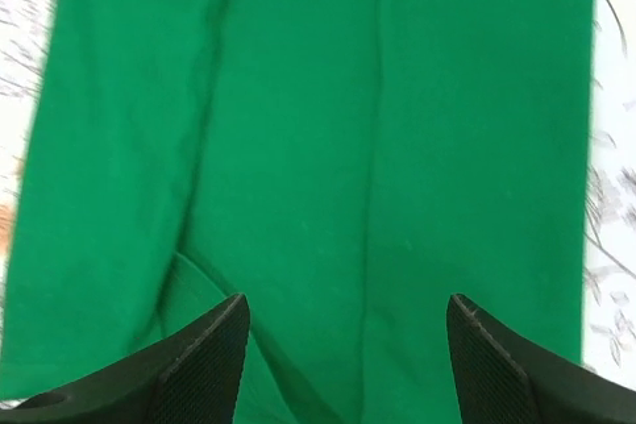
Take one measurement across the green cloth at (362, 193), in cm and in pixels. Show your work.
Actual size: about 28.1 cm
Endpoints: (24, 181), (584, 201)
Size in the image = sqrt((584 - 24)^2 + (201 - 181)^2) = 560 px
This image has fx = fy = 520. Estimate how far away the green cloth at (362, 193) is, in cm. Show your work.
Depth = focal length * actual size / size in the image = 520 * 28.1 / 560 = 26.1 cm
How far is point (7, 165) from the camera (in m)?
0.280
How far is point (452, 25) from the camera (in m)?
0.233
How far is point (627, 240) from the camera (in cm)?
22.3
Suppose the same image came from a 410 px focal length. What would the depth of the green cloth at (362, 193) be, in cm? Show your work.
Depth = focal length * actual size / size in the image = 410 * 28.1 / 560 = 20.6 cm
